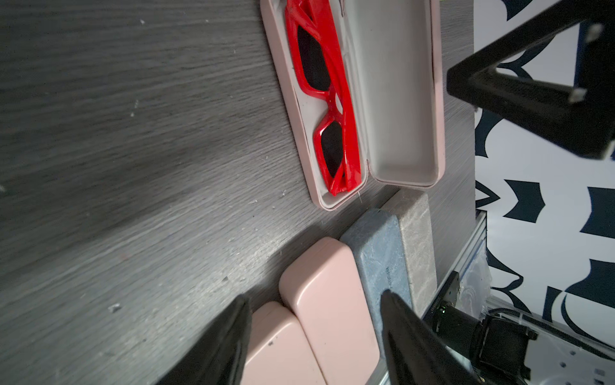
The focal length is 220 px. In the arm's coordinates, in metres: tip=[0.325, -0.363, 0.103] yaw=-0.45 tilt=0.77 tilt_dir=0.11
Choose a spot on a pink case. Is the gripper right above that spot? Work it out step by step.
Pink case: at (321, 289)
Where the gripper would land: (241, 250)
Gap right in the picture ≈ 0.052 m
Gap up in the picture ≈ -0.034 m
Picture right, in the arm's axes = (cos(yaw), sin(yaw)) = (cos(-0.45), sin(-0.45)) = (0.900, -0.435)
Picture up, in the arm's axes = (-sin(yaw), cos(yaw)) = (0.435, 0.900)
Move = gap right × picture right + gap up × picture up = 0.052 × (0.900, -0.435) + (-0.034) × (0.435, 0.900) = (0.032, -0.053) m
Goal = tip + move = (0.325, -0.363) + (0.032, -0.053) = (0.357, -0.416) m
Distance to move = √(0.032² + (-0.053)²) = 0.062 m
Lined up (within 0.02 m)? 0.062 ≥ 0.02, so no
